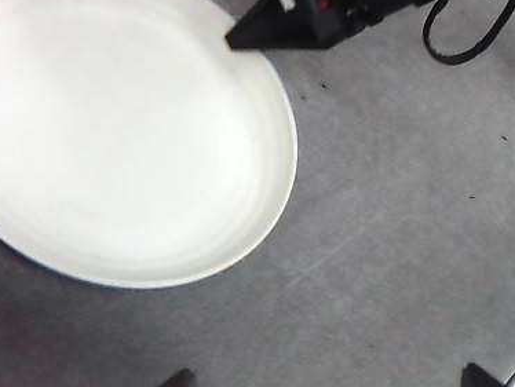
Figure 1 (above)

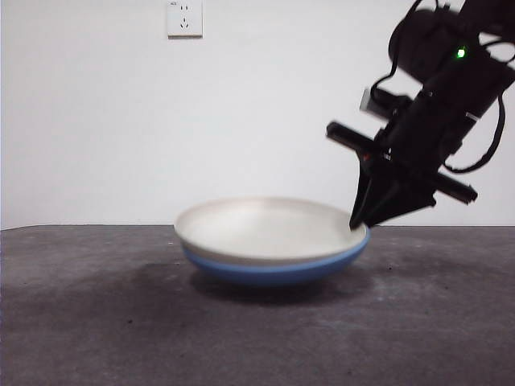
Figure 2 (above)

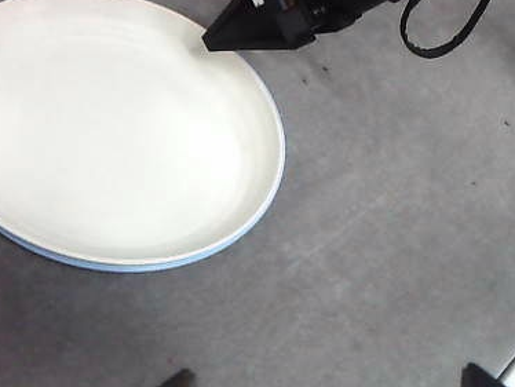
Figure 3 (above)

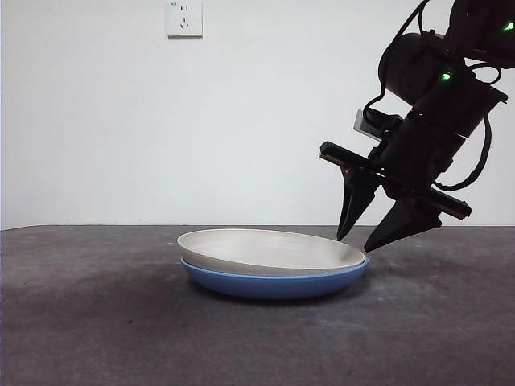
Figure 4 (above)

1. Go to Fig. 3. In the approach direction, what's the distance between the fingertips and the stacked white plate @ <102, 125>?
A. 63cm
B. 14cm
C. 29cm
C
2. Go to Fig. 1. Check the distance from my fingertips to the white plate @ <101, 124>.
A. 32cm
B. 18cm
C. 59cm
A
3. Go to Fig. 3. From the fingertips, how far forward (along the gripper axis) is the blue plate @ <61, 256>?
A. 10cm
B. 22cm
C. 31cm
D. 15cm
B
